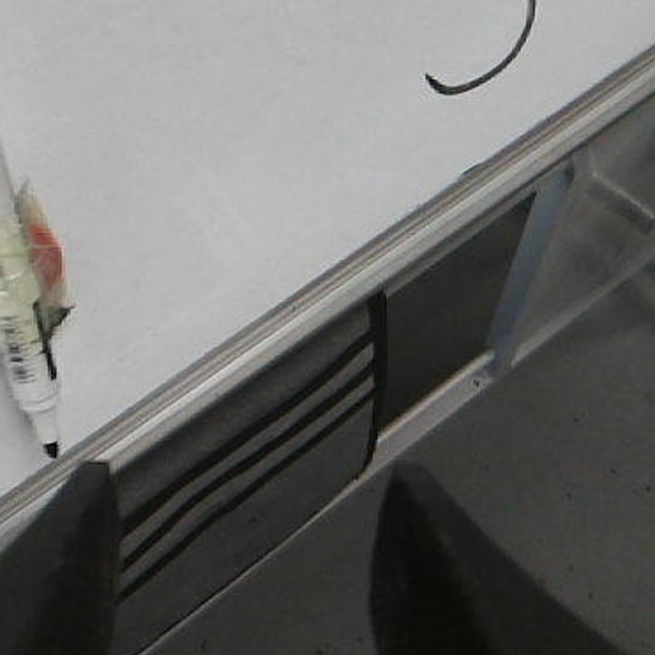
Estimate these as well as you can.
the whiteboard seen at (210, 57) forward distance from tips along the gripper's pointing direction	18.8 centimetres
